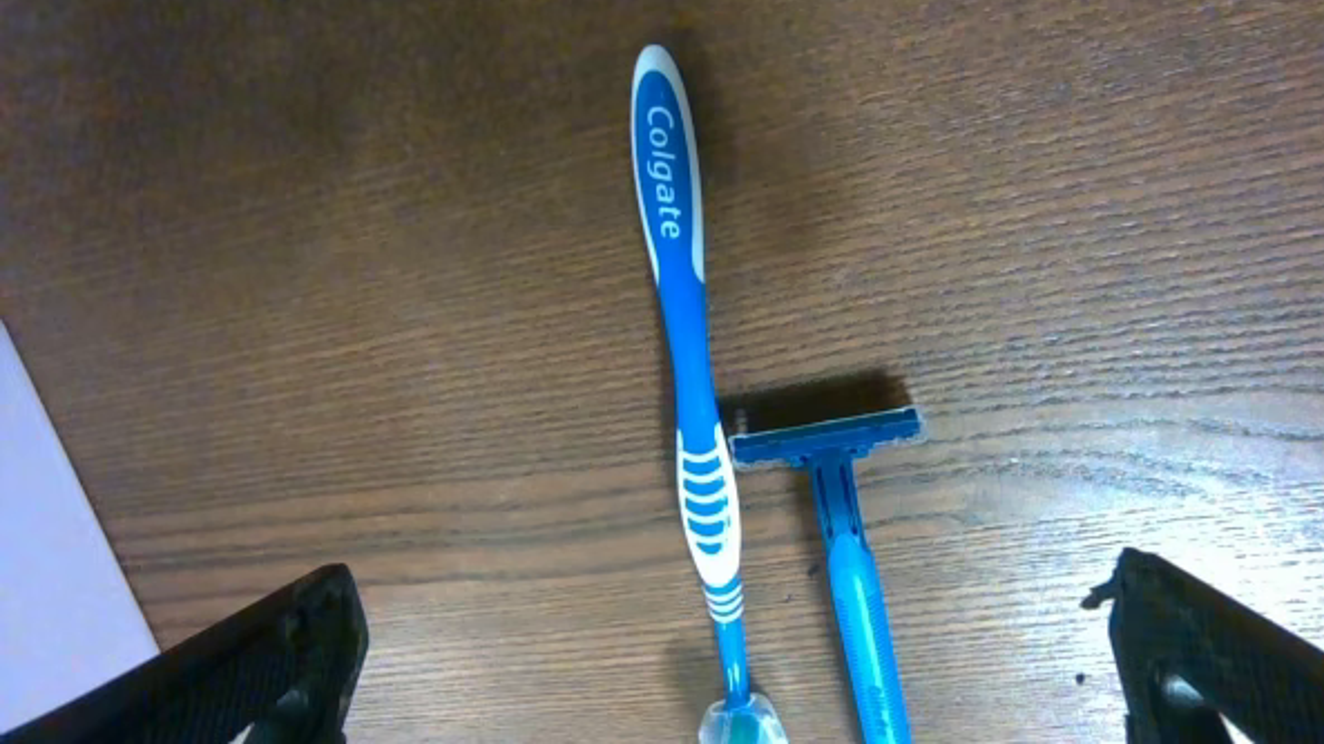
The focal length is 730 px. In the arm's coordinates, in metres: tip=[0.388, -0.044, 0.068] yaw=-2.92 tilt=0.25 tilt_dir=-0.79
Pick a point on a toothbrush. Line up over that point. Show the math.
Toothbrush: at (711, 485)
Going straight down, the gripper lands at: (750, 434)
Offset right in the picture ~ -0.008 m
Offset up in the picture ~ -0.012 m
Picture right, in the arm's axes = (cos(yaw), sin(yaw)) = (cos(-2.92), sin(-2.92)) = (-0.976, -0.220)
Picture up, in the arm's axes = (-sin(yaw), cos(yaw)) = (0.220, -0.976)
Move = offset right * picture right + offset up * picture up = -0.008 * (-0.976, -0.220) + (-0.012) * (0.220, -0.976) = (0.005, 0.013) m
Target = tip + move = (0.388, -0.044) + (0.005, 0.013) = (0.393, -0.031) m
Distance to move = sqrt(0.005**2 + 0.013**2) = 0.014 m
Lined up to begin with (within 0.02 m)? 0.014 < 0.02, so yes
